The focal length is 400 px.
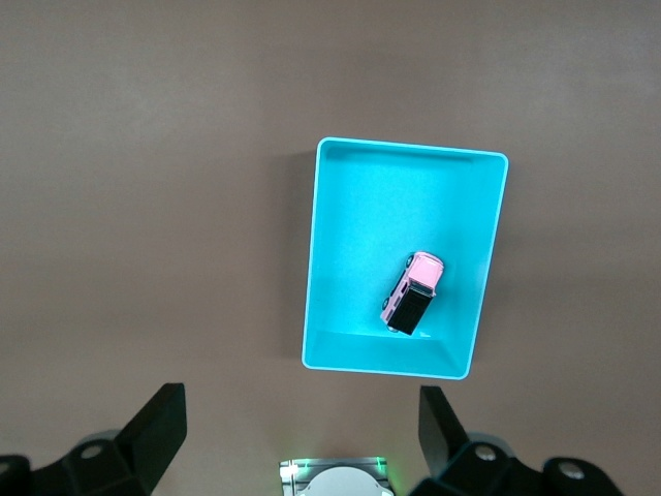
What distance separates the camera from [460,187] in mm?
588

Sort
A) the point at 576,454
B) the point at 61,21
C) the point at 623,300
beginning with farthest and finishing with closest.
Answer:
1. the point at 576,454
2. the point at 623,300
3. the point at 61,21

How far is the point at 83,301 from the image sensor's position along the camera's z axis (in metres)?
0.652

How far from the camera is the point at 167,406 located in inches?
5.27

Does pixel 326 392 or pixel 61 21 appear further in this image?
pixel 326 392

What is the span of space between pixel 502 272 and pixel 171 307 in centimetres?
53.9

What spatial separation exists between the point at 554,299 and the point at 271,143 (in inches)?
20.30

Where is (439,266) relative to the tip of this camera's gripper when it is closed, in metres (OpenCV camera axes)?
(0.171, -0.035, 0.438)

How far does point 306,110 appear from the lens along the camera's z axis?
57.6 centimetres

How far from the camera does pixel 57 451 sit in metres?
0.728

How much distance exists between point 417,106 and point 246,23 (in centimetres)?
26.5

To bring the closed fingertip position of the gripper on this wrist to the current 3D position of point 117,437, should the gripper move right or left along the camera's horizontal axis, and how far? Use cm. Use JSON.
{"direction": "left", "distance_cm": 5.2}

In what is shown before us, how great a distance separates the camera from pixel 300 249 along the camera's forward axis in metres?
0.629

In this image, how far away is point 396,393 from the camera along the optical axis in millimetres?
695

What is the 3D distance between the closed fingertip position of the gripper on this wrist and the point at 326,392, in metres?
0.563

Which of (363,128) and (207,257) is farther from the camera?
(207,257)

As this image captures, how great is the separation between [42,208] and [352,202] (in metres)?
0.479

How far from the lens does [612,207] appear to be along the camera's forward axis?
61.2cm

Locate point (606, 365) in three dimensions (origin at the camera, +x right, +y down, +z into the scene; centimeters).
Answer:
(47.2, 19.9, 68.1)

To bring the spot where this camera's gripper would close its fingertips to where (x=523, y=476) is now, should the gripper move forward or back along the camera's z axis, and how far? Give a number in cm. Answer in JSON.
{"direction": "back", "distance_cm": 6.2}

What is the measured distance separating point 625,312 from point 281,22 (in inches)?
27.72

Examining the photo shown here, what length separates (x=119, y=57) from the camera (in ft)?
1.830

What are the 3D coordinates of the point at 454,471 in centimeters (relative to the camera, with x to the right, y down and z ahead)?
(3.0, 5.5, 9.9)

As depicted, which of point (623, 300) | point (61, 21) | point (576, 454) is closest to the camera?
point (61, 21)

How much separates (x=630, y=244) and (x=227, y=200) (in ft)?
2.084

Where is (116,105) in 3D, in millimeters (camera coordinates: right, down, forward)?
(-314, -208, 574)

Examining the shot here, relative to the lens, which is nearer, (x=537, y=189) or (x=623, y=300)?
(x=537, y=189)
